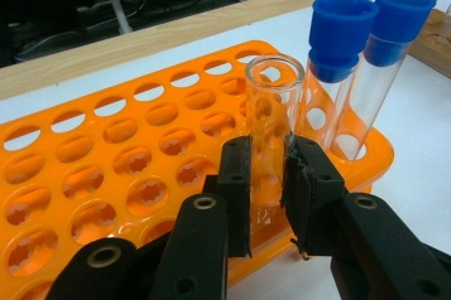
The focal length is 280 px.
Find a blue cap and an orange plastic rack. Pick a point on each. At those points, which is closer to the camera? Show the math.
Blue cap: at (344, 17), depth ≈ 6.6 cm
Orange plastic rack: at (91, 168), depth ≈ 12.7 cm
Compare the depths: 6.6 < 12.7
Closer to the camera: blue cap
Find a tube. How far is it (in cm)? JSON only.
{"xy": [401, 17], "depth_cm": 7.7}
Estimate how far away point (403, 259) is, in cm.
5.1
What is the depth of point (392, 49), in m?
0.086
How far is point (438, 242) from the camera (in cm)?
14.7
